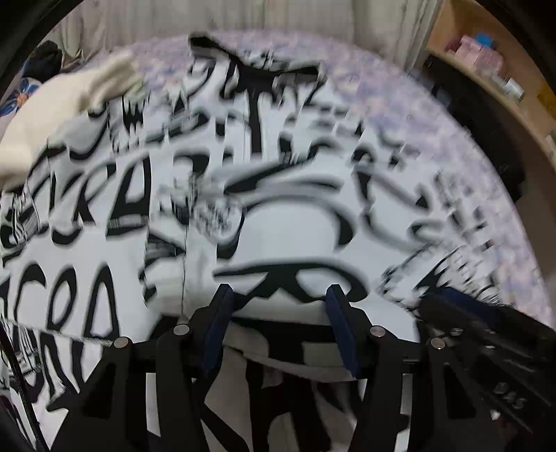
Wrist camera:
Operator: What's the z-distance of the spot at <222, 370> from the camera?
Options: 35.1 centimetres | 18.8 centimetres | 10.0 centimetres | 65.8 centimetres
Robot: 10.0 centimetres
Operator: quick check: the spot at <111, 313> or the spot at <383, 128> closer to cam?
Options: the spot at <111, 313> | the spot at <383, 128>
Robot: the spot at <111, 313>
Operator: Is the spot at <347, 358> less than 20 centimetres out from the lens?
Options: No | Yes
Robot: Yes
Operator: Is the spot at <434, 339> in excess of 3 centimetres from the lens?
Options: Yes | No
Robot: Yes
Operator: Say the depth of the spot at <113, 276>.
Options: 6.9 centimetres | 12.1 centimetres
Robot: 12.1 centimetres
